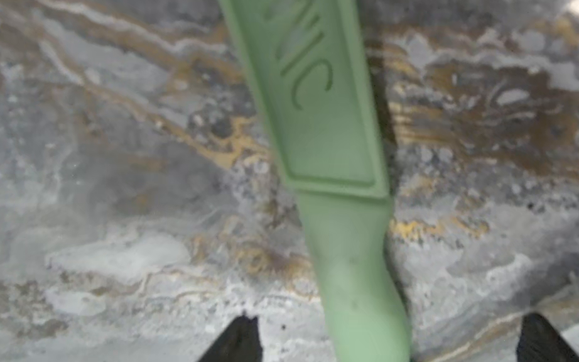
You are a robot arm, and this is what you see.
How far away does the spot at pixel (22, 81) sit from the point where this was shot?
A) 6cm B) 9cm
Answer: B
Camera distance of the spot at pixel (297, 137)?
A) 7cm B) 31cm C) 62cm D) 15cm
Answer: A
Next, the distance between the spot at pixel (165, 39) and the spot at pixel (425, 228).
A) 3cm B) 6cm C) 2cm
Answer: B
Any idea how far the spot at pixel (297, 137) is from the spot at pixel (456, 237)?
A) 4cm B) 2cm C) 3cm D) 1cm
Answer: A
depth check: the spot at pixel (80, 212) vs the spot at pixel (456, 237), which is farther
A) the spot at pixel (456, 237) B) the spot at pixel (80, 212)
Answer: B
